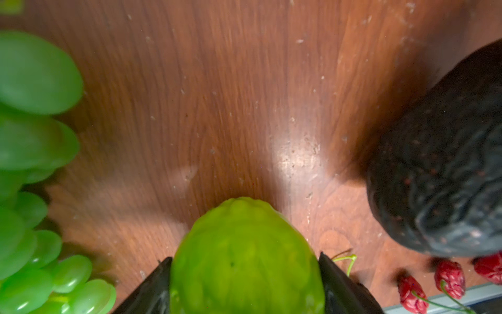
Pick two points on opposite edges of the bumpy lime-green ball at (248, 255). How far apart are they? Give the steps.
True size ≈ 6.1 cm
Endpoints: (175, 255), (314, 255)
Apparent size = 314 − 175 = 139 px
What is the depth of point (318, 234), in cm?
13.5
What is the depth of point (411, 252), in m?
0.162
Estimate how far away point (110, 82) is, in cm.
7.5
